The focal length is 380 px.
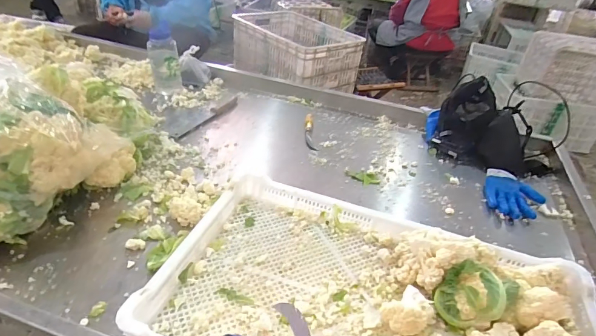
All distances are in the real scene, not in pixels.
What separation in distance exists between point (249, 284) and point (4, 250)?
0.448 m

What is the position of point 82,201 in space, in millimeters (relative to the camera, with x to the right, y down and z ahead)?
(-458, 71, 814)

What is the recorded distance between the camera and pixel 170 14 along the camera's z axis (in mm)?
1542

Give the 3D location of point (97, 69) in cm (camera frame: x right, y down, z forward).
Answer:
(-68.4, -33.5, 130.6)

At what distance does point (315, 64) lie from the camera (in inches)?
54.68

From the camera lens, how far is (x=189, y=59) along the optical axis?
1252mm

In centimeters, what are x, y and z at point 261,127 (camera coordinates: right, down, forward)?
(-10.7, -11.9, 113.4)

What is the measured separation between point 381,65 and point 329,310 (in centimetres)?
209.8

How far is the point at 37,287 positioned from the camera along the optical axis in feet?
2.096

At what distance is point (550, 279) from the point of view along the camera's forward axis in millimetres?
660

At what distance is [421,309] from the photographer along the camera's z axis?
0.597 meters

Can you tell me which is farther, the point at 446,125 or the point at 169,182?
the point at 446,125

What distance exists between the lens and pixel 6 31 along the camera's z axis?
1.301 meters

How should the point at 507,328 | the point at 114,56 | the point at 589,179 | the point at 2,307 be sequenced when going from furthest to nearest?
1. the point at 589,179
2. the point at 114,56
3. the point at 507,328
4. the point at 2,307

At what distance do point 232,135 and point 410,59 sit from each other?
1591 mm

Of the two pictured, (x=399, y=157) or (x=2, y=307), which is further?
(x=399, y=157)

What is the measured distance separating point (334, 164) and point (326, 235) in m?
0.280

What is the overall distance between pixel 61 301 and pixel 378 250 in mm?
566

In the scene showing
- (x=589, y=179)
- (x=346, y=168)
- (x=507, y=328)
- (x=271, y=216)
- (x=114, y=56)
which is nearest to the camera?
(x=507, y=328)

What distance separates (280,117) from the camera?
3.911 ft

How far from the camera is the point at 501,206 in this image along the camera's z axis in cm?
90.2

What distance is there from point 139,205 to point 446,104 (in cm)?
86.6

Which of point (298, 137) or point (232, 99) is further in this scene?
point (232, 99)
